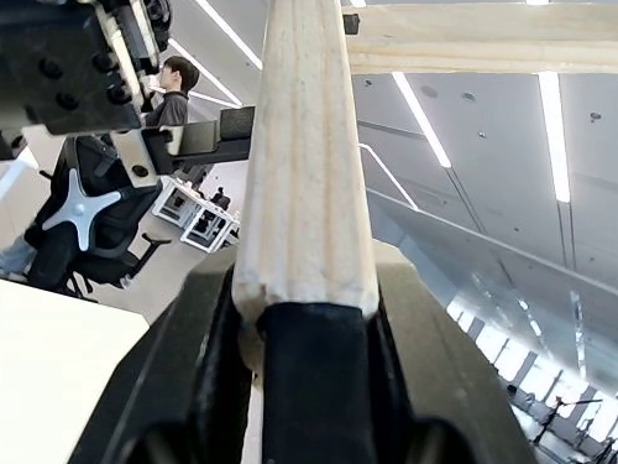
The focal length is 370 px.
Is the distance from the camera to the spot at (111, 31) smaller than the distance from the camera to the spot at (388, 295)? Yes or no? no
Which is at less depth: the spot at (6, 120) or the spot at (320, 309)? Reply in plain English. the spot at (320, 309)
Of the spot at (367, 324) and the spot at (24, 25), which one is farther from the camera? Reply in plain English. The spot at (24, 25) lies farther out.
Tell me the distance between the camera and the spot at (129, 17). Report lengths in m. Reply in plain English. That's 0.147 m.
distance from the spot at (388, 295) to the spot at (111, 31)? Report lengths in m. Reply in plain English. approx 0.135 m
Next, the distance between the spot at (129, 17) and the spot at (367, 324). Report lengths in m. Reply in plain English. 0.154 m or so.
